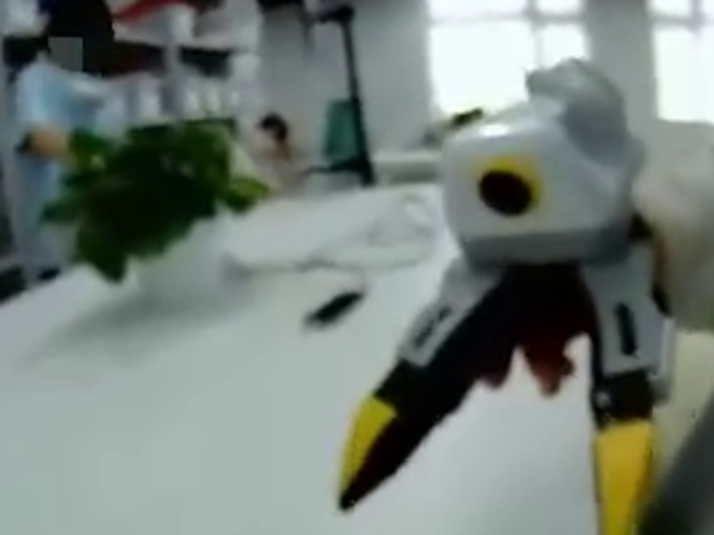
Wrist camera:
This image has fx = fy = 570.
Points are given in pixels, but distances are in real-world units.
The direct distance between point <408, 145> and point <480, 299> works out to 192.6 inches.
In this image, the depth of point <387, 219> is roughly 52.8 inches.
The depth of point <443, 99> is 195.6 inches.
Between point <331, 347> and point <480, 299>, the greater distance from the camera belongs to point <331, 347>.
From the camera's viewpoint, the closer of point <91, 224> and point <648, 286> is point <648, 286>.
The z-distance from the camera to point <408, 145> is 196.6 inches.
